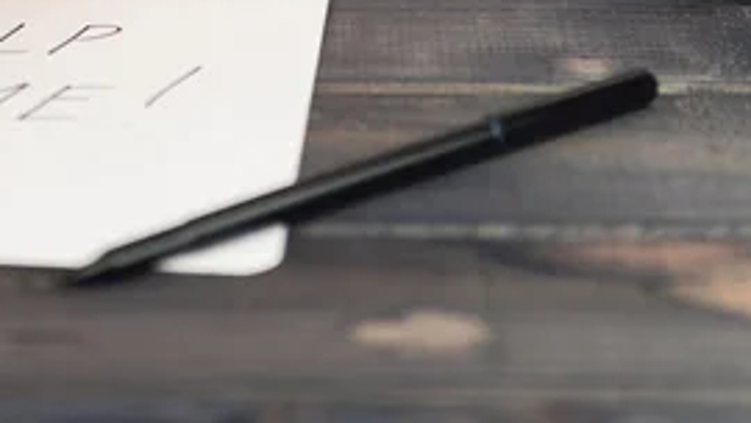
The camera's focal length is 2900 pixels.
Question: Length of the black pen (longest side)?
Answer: 12.8 cm

